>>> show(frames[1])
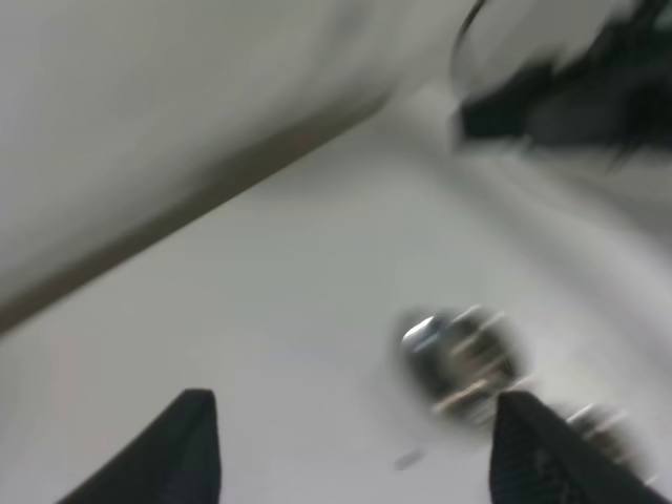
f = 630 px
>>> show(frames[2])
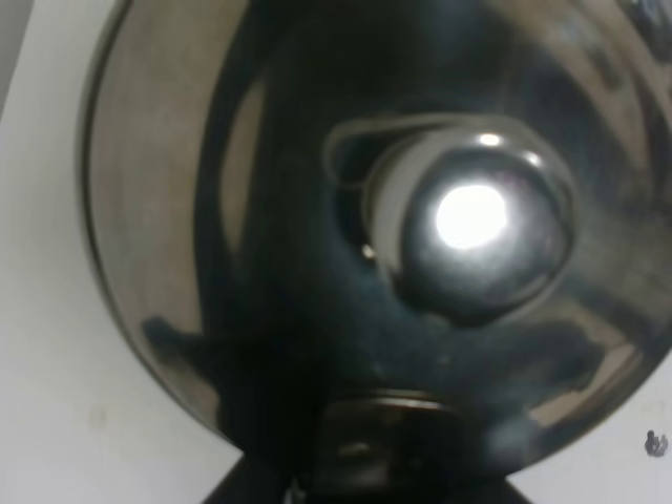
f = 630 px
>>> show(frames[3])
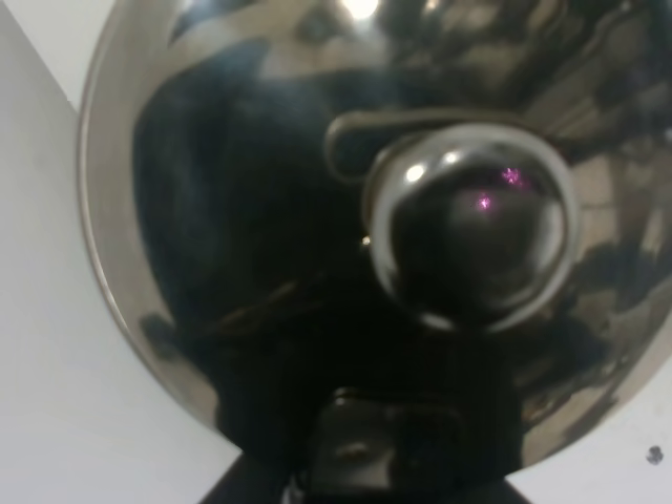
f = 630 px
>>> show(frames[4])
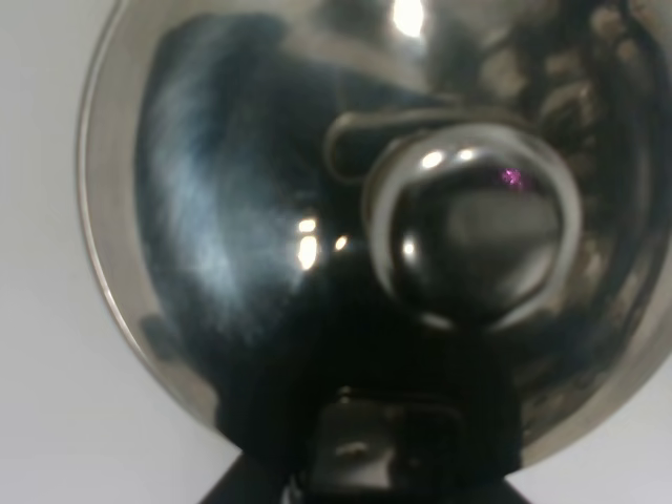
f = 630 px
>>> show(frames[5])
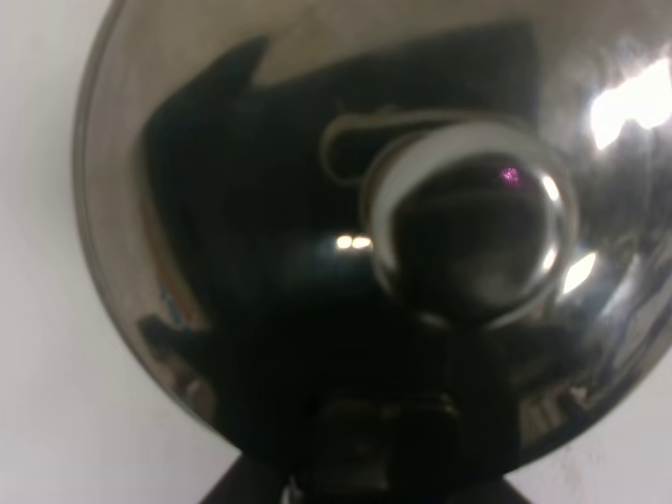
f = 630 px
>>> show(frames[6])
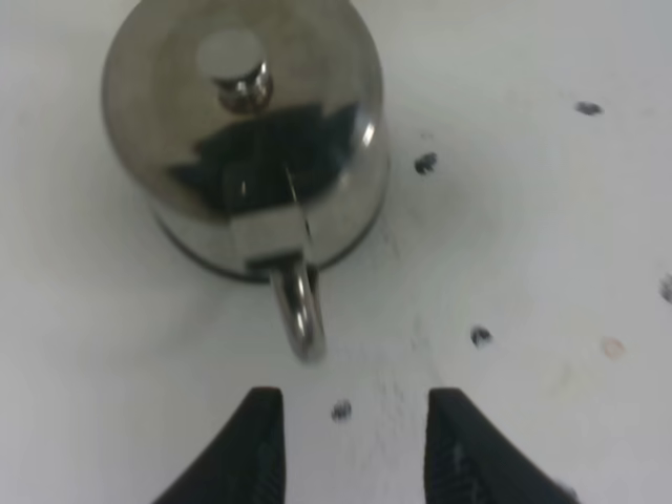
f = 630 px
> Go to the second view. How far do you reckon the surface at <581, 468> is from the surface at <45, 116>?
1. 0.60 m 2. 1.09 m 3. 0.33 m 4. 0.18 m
3. 0.33 m
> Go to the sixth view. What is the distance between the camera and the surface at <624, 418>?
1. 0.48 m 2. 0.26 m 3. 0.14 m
2. 0.26 m
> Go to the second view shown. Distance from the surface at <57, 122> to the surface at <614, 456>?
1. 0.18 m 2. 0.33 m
2. 0.33 m
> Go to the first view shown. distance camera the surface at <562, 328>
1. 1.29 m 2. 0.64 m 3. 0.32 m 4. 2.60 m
2. 0.64 m
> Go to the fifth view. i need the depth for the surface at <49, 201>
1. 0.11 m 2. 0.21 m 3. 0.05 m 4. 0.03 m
2. 0.21 m
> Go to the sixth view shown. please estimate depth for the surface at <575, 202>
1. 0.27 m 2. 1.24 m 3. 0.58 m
1. 0.27 m
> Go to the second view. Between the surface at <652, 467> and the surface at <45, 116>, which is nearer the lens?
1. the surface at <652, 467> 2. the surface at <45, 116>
1. the surface at <652, 467>
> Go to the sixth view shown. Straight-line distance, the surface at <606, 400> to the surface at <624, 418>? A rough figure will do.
0.01 m
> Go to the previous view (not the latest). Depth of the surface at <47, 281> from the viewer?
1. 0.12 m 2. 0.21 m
2. 0.21 m
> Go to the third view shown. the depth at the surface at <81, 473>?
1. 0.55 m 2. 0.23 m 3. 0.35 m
3. 0.35 m
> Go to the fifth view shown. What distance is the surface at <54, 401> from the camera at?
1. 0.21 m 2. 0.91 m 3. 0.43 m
1. 0.21 m
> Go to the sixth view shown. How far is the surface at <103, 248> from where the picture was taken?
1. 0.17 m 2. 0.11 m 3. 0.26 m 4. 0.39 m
3. 0.26 m
